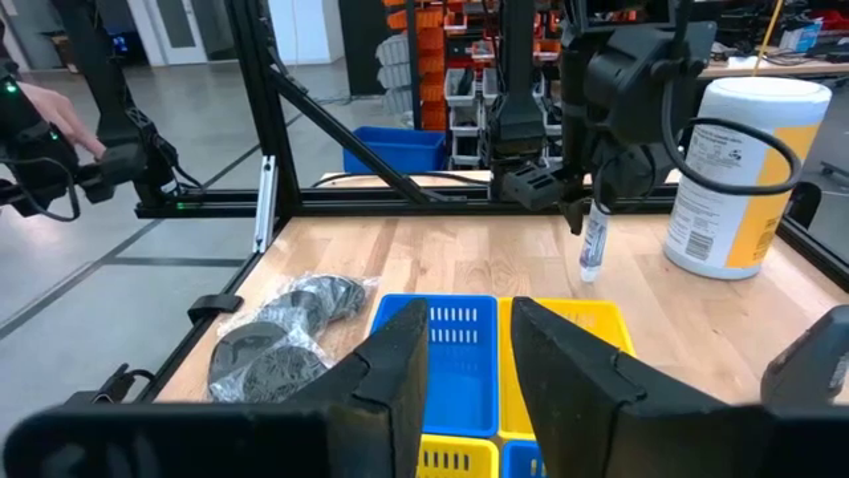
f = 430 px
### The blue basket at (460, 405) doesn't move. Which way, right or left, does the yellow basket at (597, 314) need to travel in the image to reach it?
Left.

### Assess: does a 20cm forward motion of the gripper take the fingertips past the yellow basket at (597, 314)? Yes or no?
No.

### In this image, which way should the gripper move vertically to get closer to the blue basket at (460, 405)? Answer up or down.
Down.

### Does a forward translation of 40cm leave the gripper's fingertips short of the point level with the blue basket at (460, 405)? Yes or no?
No.

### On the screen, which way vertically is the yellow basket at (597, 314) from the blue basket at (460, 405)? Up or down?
Up.

